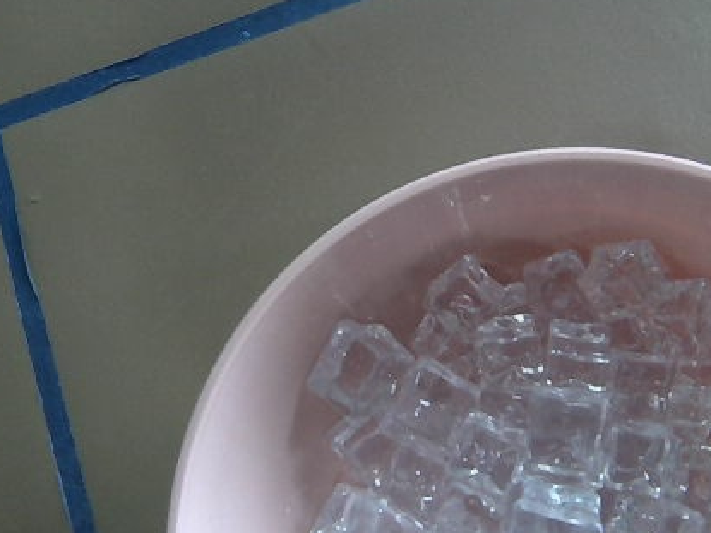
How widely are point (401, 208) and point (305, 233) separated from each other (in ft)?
0.359

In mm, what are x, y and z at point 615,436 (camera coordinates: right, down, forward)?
(77, 50, 235)

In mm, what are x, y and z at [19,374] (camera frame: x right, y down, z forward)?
(-134, 43, 324)

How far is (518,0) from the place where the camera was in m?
0.290

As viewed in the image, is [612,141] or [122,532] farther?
[122,532]

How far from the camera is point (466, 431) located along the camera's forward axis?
246 mm

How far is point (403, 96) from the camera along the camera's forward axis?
0.975ft

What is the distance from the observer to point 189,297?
0.311 metres

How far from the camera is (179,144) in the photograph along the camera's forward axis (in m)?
0.313

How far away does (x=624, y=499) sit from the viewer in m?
0.233

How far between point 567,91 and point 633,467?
134 millimetres

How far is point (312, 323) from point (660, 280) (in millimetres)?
106

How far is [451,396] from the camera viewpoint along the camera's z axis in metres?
0.251

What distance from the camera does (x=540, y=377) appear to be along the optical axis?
0.246 m

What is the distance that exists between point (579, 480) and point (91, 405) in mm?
189

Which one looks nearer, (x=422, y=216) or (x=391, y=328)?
(x=422, y=216)

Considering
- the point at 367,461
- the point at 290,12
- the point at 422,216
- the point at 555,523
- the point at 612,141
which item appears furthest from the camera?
the point at 290,12

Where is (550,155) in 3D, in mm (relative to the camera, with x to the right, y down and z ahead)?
(47, -27, 188)

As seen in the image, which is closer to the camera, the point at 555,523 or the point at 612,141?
the point at 555,523

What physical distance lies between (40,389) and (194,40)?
151 millimetres

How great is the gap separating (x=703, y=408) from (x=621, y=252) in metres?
0.052

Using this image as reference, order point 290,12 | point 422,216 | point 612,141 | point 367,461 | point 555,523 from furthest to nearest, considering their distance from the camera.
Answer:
point 290,12 → point 612,141 → point 367,461 → point 555,523 → point 422,216

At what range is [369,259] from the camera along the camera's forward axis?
219 mm
